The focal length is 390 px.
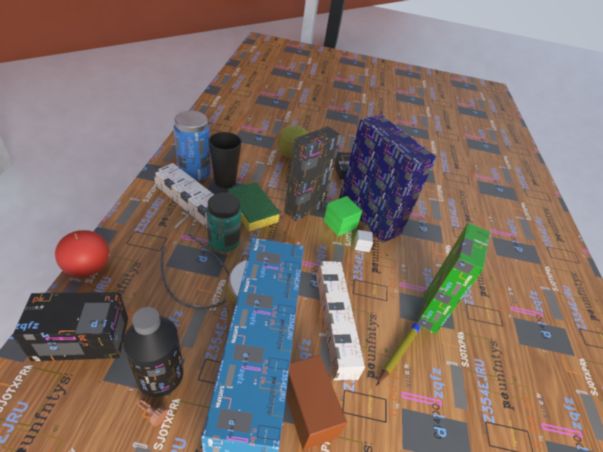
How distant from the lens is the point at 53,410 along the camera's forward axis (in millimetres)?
524

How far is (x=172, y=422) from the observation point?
1.748 feet

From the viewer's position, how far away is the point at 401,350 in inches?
25.29

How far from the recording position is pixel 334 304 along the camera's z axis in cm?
65.2

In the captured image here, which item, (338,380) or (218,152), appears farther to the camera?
(218,152)

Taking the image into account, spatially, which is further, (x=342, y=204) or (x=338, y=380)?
(x=342, y=204)

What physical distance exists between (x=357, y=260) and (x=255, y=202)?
24.2 cm

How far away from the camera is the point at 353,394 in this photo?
1.951 feet

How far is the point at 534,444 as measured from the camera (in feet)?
1.899

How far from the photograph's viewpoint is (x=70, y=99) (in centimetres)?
225.8

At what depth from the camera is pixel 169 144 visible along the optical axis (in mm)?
977

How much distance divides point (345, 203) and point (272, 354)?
54.2 cm

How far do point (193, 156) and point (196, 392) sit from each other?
1.570 feet

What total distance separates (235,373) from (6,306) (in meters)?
1.389

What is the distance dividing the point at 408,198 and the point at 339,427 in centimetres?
43.2

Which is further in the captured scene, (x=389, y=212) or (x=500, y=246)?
(x=500, y=246)

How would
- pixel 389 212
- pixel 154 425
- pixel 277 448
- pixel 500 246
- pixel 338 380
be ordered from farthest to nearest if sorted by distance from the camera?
pixel 500 246
pixel 389 212
pixel 338 380
pixel 154 425
pixel 277 448

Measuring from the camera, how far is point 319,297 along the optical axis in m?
0.709

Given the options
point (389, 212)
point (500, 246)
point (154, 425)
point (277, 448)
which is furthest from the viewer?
point (500, 246)

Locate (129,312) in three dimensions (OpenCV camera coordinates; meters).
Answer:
(-0.280, 0.140, 0.640)

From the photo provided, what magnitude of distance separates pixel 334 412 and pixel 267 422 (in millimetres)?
259

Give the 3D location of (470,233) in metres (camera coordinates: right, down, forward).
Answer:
(0.264, 0.011, 0.614)

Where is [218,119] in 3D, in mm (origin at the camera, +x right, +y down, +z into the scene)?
(-228, -295, 1090)
